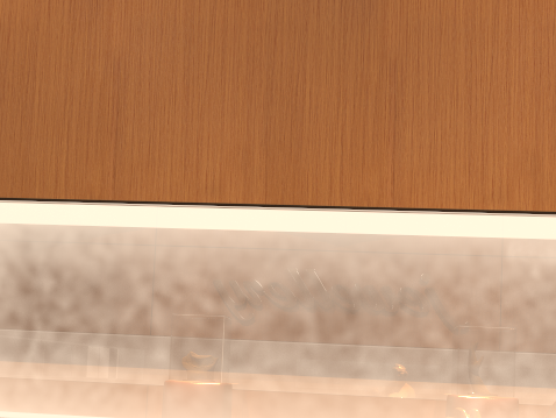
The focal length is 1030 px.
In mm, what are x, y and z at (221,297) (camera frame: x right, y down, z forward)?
(-100, 157, 1826)

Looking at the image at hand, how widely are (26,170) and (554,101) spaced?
95 cm

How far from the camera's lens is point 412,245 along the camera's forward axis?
182 centimetres

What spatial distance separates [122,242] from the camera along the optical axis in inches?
73.0

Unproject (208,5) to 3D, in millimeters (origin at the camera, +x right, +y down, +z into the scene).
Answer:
(-128, -370, 1911)

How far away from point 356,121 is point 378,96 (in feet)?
0.19

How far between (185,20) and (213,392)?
2.23 feet

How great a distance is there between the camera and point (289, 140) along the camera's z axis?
73.1 inches

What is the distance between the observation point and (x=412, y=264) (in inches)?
71.2

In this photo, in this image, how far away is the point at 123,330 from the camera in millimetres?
1828

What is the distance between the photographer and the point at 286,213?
1842 millimetres

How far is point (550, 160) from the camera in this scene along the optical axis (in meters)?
1.82

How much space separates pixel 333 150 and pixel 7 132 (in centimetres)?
60

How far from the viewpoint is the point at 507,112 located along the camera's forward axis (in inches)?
72.3

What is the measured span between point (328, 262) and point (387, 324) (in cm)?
15

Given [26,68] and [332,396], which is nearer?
[332,396]

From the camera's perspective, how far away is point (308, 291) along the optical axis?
71.5 inches

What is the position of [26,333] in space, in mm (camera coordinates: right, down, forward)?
(-458, 226, 1841)

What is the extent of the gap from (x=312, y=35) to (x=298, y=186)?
0.90 feet
